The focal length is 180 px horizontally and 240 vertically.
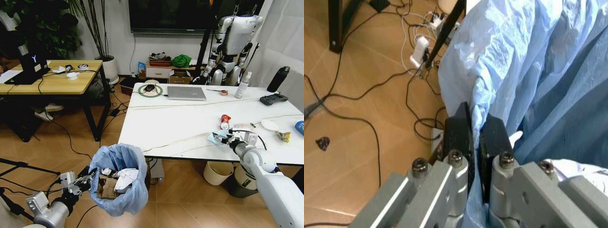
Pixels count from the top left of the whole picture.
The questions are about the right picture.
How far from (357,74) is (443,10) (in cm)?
110.3

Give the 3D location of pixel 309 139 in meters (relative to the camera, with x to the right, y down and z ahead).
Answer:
(-0.675, 0.089, 0.801)

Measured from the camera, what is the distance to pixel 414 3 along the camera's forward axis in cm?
167.1

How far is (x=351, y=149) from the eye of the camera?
868 millimetres

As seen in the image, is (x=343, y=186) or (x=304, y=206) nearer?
(x=304, y=206)

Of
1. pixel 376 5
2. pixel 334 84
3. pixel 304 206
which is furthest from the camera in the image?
pixel 376 5

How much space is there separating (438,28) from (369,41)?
63.1 centimetres

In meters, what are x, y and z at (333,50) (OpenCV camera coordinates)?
(-0.726, -0.284, 1.034)

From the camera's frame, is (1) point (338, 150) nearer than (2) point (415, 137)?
Yes

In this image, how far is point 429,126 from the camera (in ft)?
3.767

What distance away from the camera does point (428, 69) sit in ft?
4.417

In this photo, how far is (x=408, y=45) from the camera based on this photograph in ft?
4.547

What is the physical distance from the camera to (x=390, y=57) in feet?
4.076

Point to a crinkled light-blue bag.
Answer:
(544, 75)

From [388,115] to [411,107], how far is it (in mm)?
156

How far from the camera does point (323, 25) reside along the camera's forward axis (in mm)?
1094

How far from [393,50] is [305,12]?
1.722ft

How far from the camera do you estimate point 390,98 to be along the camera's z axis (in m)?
1.101
